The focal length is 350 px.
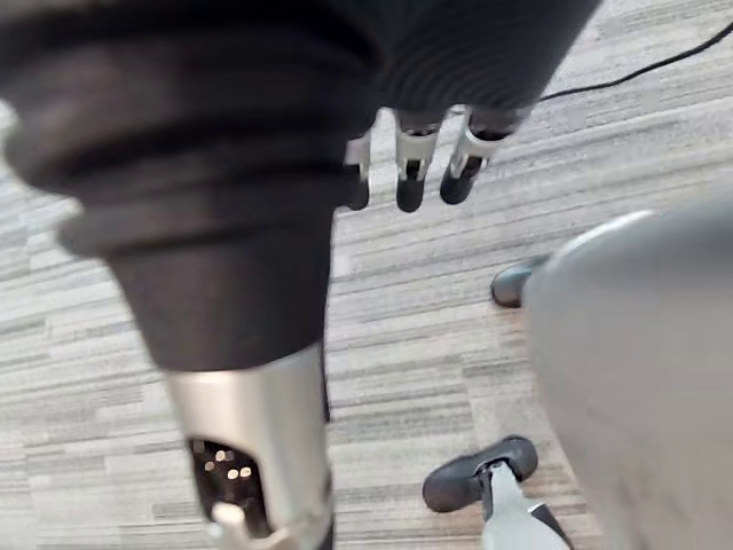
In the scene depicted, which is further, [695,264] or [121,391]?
[121,391]

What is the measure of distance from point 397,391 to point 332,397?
11.9 cm

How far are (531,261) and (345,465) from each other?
0.471m

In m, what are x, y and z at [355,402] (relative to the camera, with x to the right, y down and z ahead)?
(-0.003, 0.203, 0.608)

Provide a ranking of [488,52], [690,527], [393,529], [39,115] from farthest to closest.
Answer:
[393,529] > [690,527] > [488,52] > [39,115]

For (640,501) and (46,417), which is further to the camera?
(46,417)

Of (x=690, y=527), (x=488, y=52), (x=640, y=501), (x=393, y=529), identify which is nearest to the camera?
(x=488, y=52)

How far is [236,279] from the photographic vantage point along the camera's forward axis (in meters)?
0.044

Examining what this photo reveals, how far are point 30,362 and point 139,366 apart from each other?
1.075 ft

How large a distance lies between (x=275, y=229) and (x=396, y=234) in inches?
22.64

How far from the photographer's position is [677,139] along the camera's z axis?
523 millimetres

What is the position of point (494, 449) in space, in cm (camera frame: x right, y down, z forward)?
(20.8, 24.6, 52.4)

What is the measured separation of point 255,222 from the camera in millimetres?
43

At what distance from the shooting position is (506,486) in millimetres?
458

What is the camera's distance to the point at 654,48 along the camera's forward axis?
1.758 ft

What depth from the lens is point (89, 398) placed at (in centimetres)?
75.4

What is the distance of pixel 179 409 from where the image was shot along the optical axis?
5.1cm

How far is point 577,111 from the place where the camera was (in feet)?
1.824

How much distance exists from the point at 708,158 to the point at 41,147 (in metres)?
0.761

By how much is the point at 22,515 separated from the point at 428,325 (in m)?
1.065

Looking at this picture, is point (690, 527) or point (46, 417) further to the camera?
point (46, 417)

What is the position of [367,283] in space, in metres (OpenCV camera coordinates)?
(0.017, -0.008, 0.614)

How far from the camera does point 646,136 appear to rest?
53.3 centimetres
